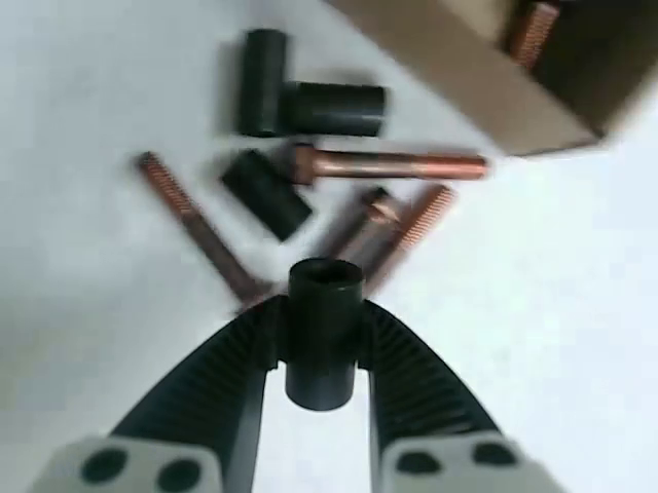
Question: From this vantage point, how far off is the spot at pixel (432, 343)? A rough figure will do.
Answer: The camera is separated from the spot at pixel (432, 343) by 18 cm.

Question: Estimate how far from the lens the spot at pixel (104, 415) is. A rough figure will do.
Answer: By my estimate, the spot at pixel (104, 415) is 17 cm from the camera.

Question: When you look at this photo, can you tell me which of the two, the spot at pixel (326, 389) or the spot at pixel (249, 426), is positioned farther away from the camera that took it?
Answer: Of the spot at pixel (326, 389) and the spot at pixel (249, 426), the more remote from the camera is the spot at pixel (326, 389).

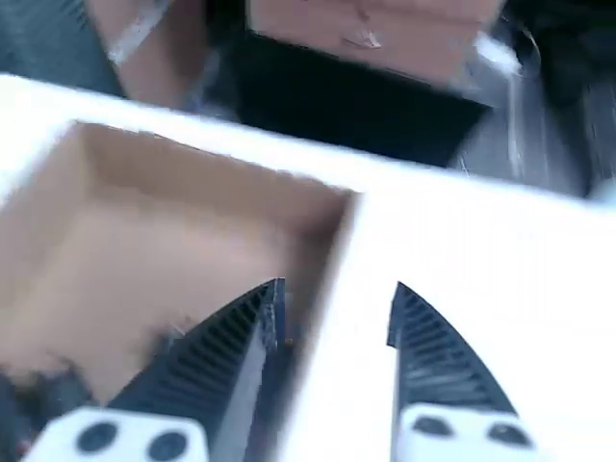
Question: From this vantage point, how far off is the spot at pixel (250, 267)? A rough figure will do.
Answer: The camera is separated from the spot at pixel (250, 267) by 23 cm.

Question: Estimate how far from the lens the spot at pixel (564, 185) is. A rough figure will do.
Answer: By my estimate, the spot at pixel (564, 185) is 124 cm from the camera.

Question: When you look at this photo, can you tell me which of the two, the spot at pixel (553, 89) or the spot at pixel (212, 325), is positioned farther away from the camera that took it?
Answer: Of the spot at pixel (553, 89) and the spot at pixel (212, 325), the more remote from the camera is the spot at pixel (553, 89).

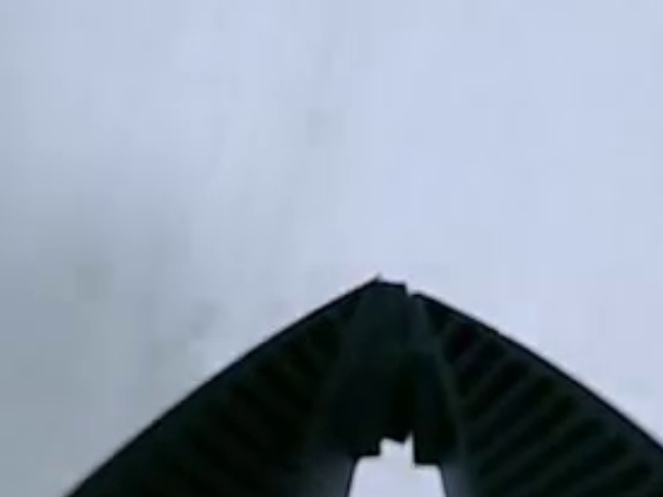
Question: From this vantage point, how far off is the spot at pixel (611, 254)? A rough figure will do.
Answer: The camera is separated from the spot at pixel (611, 254) by 21 cm.

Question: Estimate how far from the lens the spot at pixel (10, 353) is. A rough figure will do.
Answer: By my estimate, the spot at pixel (10, 353) is 22 cm from the camera.

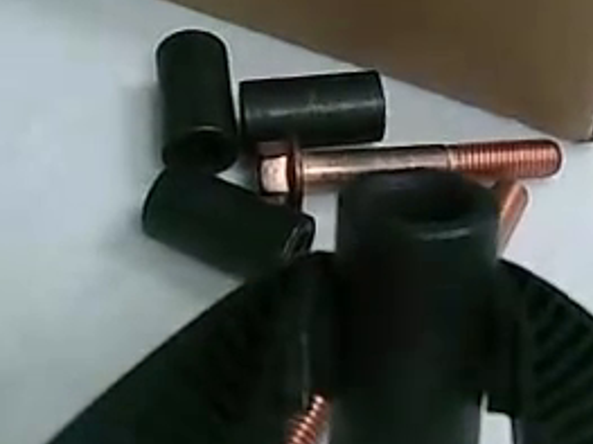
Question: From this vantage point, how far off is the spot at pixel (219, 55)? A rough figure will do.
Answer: The camera is separated from the spot at pixel (219, 55) by 26 cm.

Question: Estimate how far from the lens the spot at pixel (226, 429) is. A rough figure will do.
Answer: By my estimate, the spot at pixel (226, 429) is 10 cm from the camera.

